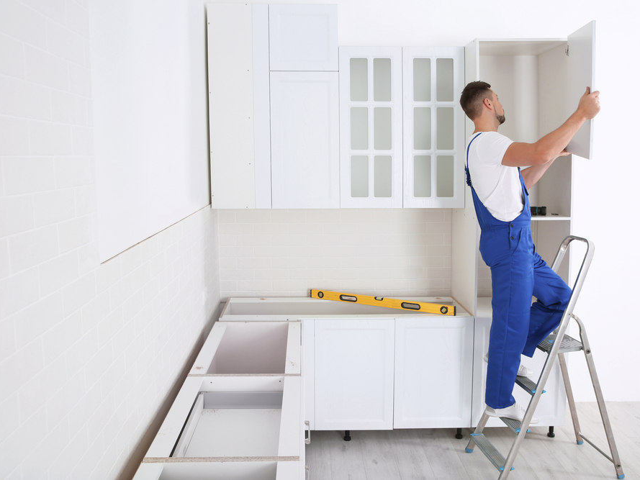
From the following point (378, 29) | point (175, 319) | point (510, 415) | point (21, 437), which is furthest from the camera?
point (378, 29)

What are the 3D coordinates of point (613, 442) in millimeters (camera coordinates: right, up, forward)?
(1562, -1080, 3060)

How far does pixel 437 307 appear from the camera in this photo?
134 inches

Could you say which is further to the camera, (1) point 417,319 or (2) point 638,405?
(2) point 638,405

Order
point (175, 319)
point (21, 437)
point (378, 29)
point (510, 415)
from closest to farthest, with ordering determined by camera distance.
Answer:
point (21, 437) < point (175, 319) < point (510, 415) < point (378, 29)

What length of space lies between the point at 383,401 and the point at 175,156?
1914mm

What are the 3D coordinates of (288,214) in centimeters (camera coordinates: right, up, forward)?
(-21, 17, 381)

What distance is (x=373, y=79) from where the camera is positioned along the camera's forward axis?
3.35m

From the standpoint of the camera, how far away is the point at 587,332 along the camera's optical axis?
3914 mm

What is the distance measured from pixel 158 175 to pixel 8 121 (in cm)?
107

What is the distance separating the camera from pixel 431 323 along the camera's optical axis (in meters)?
3.36

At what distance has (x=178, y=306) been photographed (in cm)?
248

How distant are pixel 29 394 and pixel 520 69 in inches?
136

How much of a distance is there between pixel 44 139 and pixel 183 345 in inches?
61.9

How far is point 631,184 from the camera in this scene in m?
3.82

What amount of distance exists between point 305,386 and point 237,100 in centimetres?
172

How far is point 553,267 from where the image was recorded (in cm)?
323

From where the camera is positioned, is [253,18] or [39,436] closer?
[39,436]

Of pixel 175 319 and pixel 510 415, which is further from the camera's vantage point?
pixel 510 415

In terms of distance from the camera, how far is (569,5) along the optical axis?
3741 millimetres

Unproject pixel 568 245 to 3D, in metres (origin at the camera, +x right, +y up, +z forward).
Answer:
(1.36, -0.03, 3.15)

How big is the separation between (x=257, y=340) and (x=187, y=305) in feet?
2.11

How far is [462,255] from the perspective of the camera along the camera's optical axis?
360 centimetres
